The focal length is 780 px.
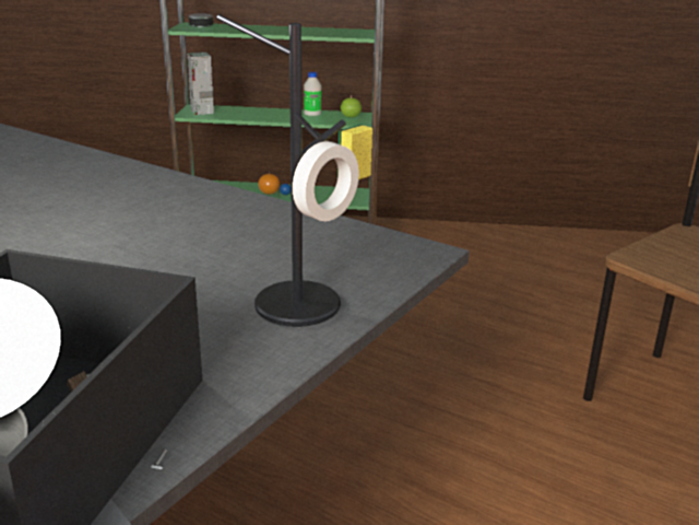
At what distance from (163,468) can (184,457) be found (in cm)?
3.1

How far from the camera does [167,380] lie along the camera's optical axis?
3.366 feet

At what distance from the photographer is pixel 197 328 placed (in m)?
1.10

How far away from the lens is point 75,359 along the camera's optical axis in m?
1.18

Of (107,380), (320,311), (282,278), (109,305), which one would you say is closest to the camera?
(107,380)

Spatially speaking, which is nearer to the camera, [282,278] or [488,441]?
[282,278]

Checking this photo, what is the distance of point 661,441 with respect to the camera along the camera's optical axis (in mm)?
2126

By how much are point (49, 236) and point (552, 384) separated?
4.958 ft

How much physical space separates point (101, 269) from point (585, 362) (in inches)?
70.59

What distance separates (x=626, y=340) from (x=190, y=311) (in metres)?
1.92

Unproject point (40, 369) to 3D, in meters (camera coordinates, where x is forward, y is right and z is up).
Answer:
(0.910, -0.361, -0.125)

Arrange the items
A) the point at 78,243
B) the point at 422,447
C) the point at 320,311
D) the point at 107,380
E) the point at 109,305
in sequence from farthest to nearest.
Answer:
the point at 422,447 > the point at 78,243 > the point at 320,311 > the point at 109,305 > the point at 107,380

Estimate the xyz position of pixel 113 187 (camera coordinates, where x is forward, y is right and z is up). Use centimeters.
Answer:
(185.2, -56.4, 17.8)

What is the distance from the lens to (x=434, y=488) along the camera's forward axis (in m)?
1.94

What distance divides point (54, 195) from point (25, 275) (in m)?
0.72

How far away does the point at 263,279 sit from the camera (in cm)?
143.8

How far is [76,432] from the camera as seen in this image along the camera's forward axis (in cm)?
82.7

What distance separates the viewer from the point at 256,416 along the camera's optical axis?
1068 mm

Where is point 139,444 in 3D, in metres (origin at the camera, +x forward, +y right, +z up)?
(0.971, -0.263, -0.227)

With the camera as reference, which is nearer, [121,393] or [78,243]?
[121,393]

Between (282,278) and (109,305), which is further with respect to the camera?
(282,278)

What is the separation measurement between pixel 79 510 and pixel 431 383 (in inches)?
62.94

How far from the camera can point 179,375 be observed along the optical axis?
1.06 metres
